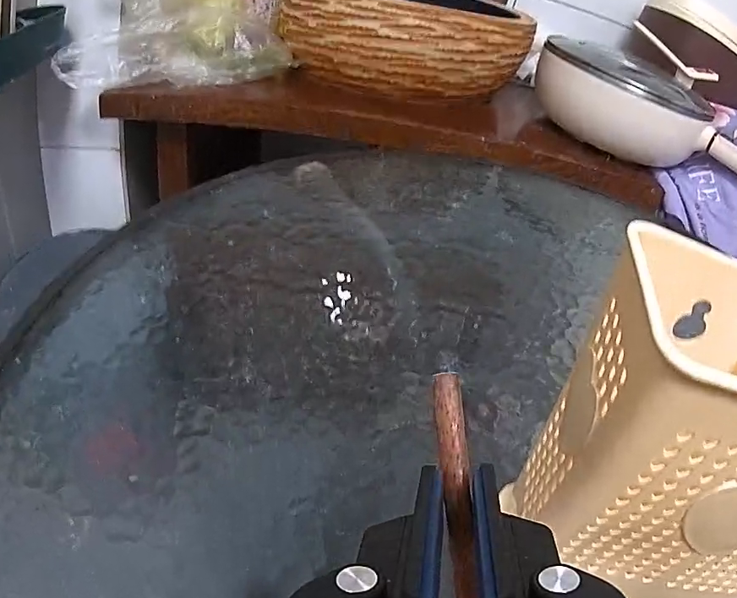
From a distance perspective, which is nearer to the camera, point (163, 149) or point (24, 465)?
point (24, 465)

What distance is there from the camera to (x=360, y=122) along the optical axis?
2.026ft

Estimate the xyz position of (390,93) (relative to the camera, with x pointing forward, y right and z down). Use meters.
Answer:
(0.654, 0.022, -0.274)

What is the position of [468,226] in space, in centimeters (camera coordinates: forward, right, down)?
(44.8, 8.7, -6.4)

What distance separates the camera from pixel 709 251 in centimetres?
14.9

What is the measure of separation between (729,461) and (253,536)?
0.193 meters

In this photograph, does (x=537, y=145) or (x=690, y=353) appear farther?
(x=537, y=145)

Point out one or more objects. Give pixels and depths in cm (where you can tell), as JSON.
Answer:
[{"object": "woven-pattern basin", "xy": [407, 40], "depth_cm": 58.3}, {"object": "cream utensil holder", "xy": [731, 454], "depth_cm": 11.0}, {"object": "round glass tabletop", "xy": [141, 421]}]

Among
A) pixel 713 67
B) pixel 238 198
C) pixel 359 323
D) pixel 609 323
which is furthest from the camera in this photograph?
pixel 713 67

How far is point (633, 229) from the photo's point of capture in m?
0.147

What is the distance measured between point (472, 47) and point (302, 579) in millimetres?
615

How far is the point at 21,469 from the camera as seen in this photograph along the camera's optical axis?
8.42 inches

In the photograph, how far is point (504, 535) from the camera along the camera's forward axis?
0.087 m

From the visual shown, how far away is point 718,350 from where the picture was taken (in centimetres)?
16.5

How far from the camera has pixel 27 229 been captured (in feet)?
2.421

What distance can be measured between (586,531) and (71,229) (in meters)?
0.930

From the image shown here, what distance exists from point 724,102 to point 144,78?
3.103 feet

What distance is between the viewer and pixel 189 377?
278mm
